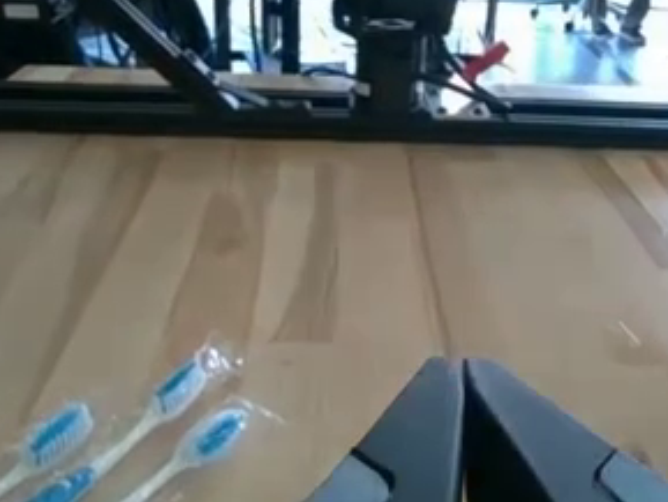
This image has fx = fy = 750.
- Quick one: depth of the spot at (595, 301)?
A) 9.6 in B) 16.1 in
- B) 16.1 in
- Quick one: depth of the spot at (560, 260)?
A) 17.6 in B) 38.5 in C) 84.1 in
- A) 17.6 in
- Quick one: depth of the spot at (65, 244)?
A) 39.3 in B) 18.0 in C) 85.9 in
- B) 18.0 in
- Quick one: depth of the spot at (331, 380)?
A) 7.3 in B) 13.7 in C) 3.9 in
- B) 13.7 in
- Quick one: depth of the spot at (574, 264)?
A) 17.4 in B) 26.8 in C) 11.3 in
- A) 17.4 in
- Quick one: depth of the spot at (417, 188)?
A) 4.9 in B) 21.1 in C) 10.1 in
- B) 21.1 in
